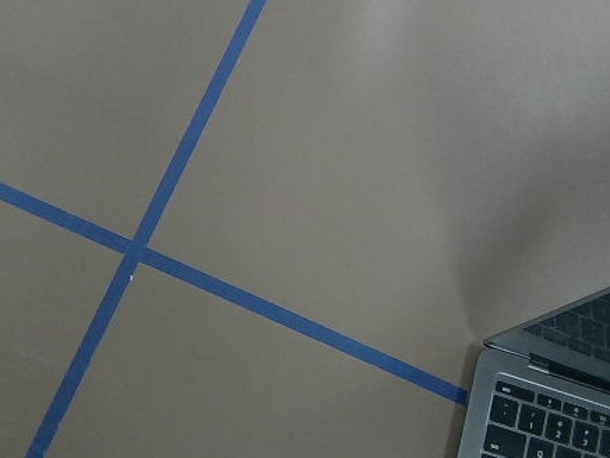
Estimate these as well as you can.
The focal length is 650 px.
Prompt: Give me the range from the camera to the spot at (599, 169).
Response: About 482 millimetres

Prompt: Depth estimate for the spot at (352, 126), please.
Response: About 451 millimetres

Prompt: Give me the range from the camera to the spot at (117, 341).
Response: About 389 millimetres

